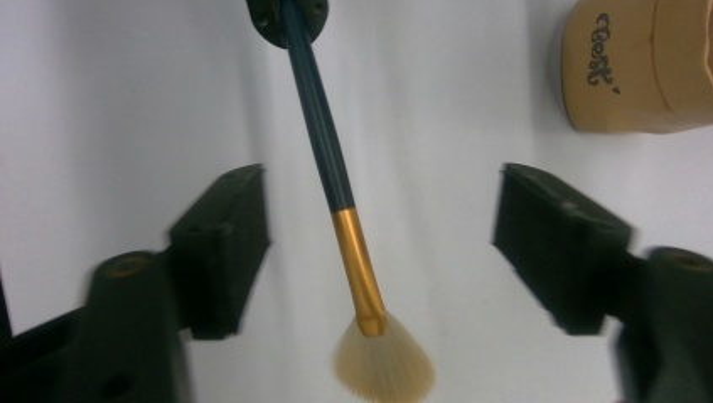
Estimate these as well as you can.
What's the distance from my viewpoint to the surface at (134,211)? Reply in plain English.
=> The range from the camera to the surface at (134,211) is 17.3 cm.
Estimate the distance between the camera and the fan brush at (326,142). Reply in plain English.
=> The depth of the fan brush at (326,142) is 10.2 cm.
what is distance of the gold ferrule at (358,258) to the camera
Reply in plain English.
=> Along the camera's viewing axis, the gold ferrule at (358,258) is 8.5 cm out.
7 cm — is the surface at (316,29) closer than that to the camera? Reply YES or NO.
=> NO
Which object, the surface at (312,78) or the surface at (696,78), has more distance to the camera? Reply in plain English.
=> Out of the surface at (312,78) and the surface at (696,78), the one further from the camera is the surface at (696,78).
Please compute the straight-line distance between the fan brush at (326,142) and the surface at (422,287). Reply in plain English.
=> The fan brush at (326,142) and the surface at (422,287) are 12.5 cm apart.
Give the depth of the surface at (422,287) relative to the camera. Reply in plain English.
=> In this image, the depth of the surface at (422,287) is roughly 20.1 cm.
